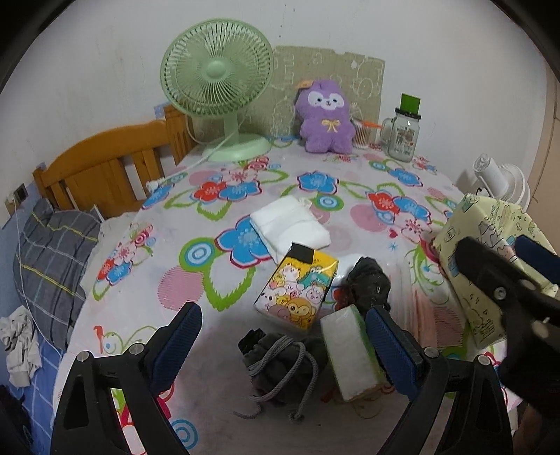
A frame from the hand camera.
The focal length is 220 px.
* **3D dist the floral tablecloth at column 210, row 210 to the yellow cartoon tissue pack at column 298, row 294:** 20 centimetres.
* **the dark grey drawstring pouch at column 284, row 361 vs the green fan at column 217, row 91 closest:** The dark grey drawstring pouch.
* **depth of the floral tablecloth at column 210, row 210:** 31 centimetres.
